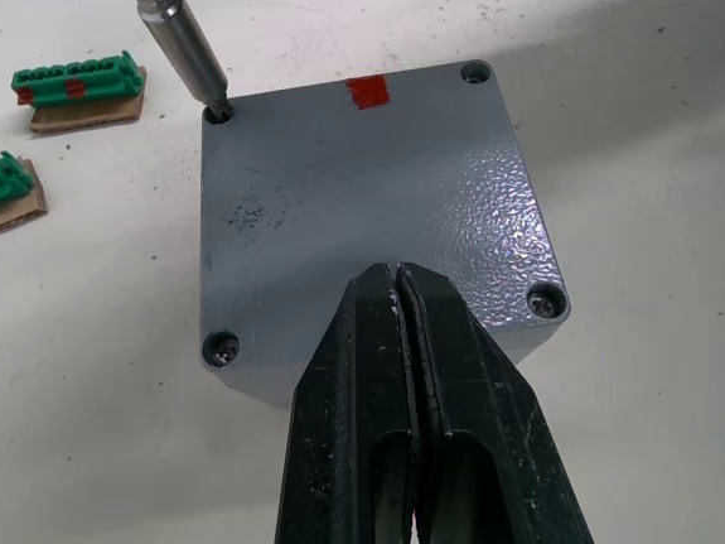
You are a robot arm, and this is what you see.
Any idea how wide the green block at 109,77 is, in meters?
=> 0.016 meters
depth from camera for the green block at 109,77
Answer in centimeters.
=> 19.3 centimeters
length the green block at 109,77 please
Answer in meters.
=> 0.049 meters
